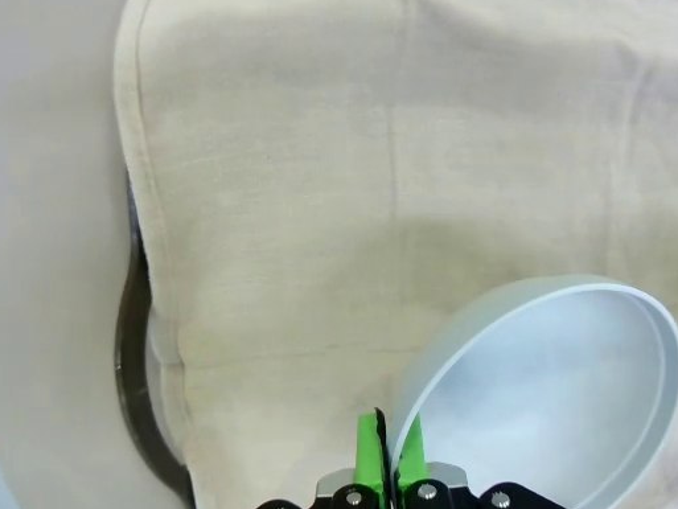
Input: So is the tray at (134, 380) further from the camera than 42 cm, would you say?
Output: no
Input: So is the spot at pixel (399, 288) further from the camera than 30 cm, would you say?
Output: no
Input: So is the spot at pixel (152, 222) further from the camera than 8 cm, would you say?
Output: yes
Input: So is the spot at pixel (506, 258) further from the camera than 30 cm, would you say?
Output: no
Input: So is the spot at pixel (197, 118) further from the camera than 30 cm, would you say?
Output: no
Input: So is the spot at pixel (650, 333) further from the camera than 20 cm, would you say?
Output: no
